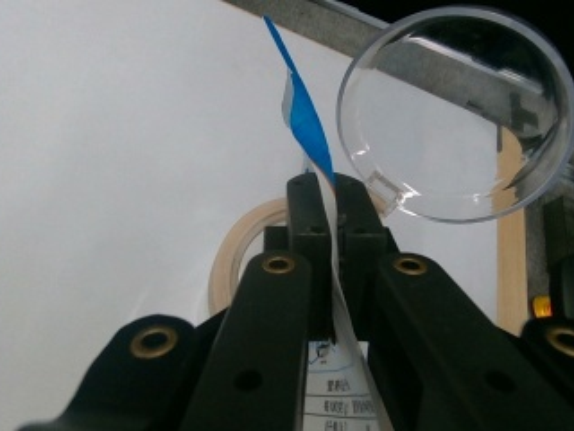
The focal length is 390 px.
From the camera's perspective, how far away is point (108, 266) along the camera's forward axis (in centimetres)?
22.8

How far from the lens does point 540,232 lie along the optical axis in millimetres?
1261

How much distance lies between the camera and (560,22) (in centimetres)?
116.2

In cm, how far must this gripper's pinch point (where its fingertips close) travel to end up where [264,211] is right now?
5.8

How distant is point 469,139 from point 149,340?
36.3 cm

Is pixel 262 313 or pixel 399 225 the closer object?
pixel 262 313

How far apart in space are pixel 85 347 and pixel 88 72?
188 millimetres

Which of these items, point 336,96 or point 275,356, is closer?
point 275,356

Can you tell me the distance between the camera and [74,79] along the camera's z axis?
0.895ft

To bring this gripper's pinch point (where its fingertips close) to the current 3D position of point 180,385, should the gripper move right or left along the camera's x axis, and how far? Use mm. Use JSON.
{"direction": "left", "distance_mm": 22}

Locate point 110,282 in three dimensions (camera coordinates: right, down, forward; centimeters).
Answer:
(-10.1, 3.9, 22.4)

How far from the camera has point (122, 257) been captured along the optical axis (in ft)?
0.761

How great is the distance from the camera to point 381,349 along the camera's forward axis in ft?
0.249

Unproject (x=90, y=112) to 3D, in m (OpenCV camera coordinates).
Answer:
(-0.133, -0.070, 0.266)

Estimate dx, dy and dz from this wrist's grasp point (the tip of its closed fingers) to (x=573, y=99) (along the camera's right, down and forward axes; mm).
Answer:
(77, -29, 4)

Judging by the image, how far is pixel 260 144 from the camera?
0.957ft

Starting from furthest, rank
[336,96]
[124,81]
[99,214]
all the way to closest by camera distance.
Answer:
[336,96]
[124,81]
[99,214]

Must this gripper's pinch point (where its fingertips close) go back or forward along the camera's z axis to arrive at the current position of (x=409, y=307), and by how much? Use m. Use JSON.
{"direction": "back", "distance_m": 0.041}

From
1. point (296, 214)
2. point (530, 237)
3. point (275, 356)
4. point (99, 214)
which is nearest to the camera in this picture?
point (275, 356)

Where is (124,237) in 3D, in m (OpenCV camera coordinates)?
(-0.098, 0.014, 0.237)

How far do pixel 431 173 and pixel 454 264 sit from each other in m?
0.080

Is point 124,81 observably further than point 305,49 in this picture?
No

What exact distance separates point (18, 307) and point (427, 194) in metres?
0.213

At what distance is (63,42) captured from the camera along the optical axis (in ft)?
0.929

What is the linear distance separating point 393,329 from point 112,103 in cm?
26.6

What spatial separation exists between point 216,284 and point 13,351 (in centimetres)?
13.1

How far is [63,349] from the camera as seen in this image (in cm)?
20.5
